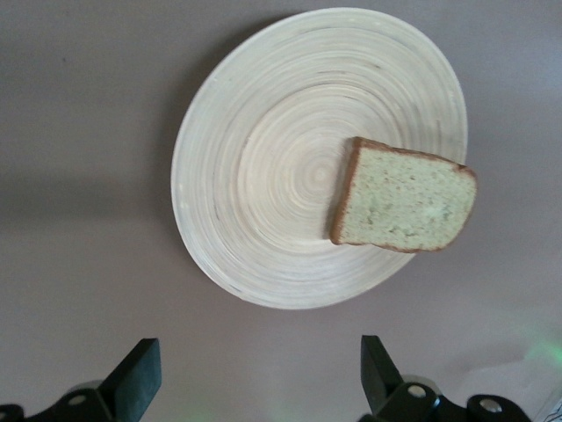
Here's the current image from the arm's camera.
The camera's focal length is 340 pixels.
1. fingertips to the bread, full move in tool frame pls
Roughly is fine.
14 centimetres to the right / 6 centimetres up / 20 centimetres forward.
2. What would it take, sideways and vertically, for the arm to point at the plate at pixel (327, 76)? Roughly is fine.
5 centimetres to the right / 17 centimetres up.
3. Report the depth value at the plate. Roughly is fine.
~30 centimetres.
